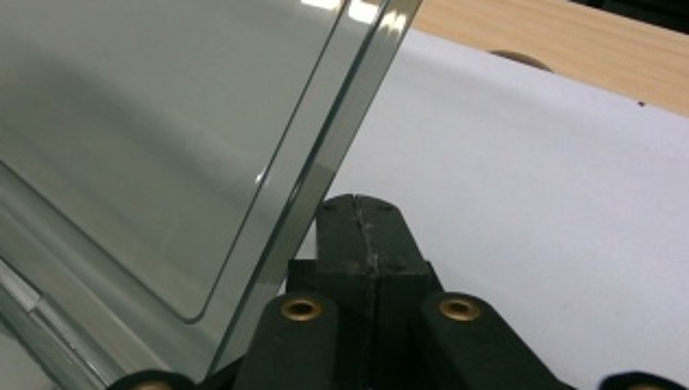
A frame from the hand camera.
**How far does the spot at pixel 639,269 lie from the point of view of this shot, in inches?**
about 6.0 inches

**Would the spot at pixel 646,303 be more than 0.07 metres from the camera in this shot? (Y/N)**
Y

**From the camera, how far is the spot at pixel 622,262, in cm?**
about 15.3 centimetres

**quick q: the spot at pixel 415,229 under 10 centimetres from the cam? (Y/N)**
N

